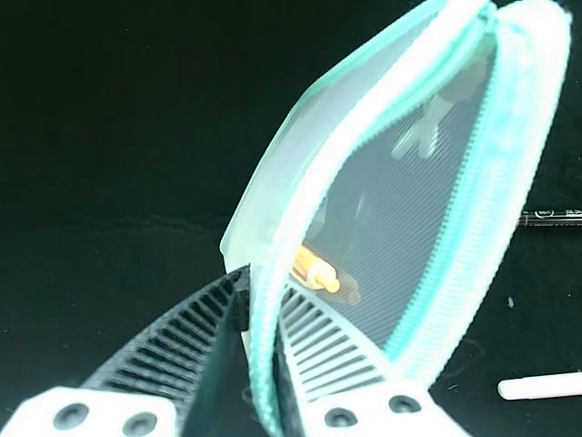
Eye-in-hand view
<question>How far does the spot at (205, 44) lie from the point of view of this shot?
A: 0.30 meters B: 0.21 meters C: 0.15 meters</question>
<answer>A</answer>
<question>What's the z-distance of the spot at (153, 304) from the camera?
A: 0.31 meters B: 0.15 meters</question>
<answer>A</answer>
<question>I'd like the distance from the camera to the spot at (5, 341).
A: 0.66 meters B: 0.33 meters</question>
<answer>B</answer>
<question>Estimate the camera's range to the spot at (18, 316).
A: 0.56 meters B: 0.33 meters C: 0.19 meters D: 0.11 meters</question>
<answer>B</answer>
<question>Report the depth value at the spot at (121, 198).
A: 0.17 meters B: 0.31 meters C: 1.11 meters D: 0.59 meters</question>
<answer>B</answer>
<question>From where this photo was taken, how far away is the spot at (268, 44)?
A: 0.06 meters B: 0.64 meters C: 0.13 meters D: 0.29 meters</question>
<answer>D</answer>
